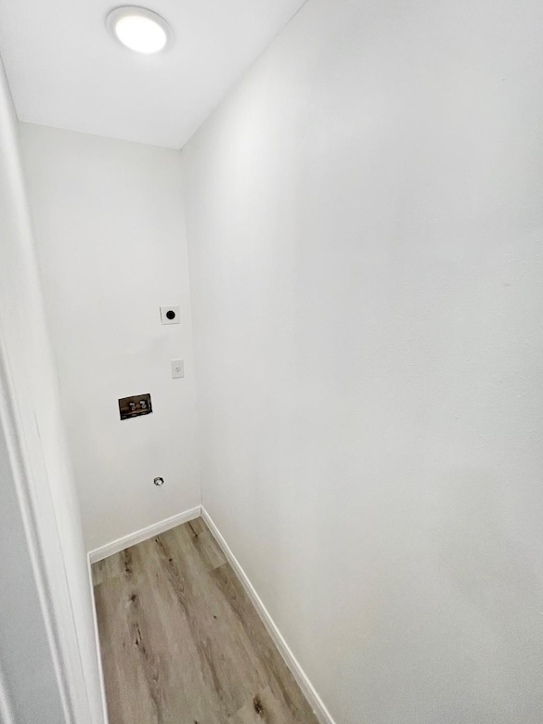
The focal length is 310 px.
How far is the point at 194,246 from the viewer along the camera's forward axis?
1725 millimetres

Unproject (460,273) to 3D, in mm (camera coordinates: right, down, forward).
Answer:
(370, -175, 605)

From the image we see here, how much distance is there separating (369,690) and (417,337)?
1.11 meters

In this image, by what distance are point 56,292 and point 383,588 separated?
1.81 m

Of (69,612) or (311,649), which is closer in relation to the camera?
(69,612)

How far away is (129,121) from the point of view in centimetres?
139

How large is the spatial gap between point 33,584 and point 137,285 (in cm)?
159

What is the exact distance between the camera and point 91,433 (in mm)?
1751

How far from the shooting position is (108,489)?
1878 millimetres

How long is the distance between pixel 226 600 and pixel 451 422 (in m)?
1.66

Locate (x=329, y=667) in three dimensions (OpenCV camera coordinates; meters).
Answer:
(0.21, 1.11, 1.17)

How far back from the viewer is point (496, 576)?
632 mm

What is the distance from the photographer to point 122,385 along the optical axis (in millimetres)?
1797

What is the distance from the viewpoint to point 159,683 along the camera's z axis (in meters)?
1.36

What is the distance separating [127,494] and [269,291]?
1620mm

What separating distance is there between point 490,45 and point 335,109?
37cm

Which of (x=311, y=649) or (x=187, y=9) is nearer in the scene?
(x=187, y=9)

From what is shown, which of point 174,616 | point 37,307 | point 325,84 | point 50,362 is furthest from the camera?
point 174,616

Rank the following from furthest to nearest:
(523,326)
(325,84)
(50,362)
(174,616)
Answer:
(174,616) > (50,362) > (325,84) > (523,326)

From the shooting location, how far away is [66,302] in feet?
5.11

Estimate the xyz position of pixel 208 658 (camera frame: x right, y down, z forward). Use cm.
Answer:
(-29, 133, 144)

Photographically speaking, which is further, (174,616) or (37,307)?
(174,616)

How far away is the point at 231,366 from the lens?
1532 mm
